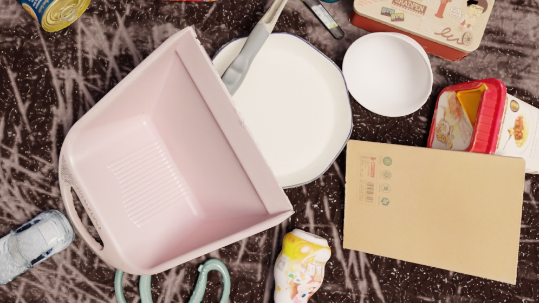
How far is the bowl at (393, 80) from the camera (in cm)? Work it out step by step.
Opposite edges: (342, 72), (432, 72)
True size: about 11.8 cm
Size in pixels = 432 - 342 = 90 px
Focal length: about 500 px
Depth = focal length * true size / size in pixels = 500 * 11.8 / 90 = 65.6 cm
